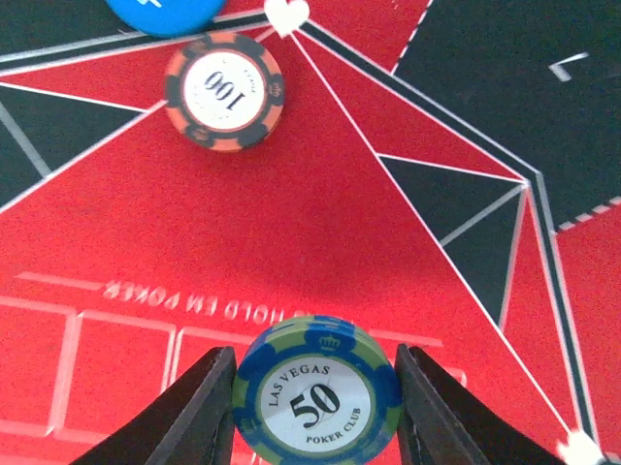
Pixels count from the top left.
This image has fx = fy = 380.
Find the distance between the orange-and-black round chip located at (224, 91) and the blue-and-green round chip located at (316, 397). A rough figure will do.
10 cm
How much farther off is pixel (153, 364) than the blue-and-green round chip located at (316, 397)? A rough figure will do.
5 cm
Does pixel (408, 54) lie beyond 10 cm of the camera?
yes
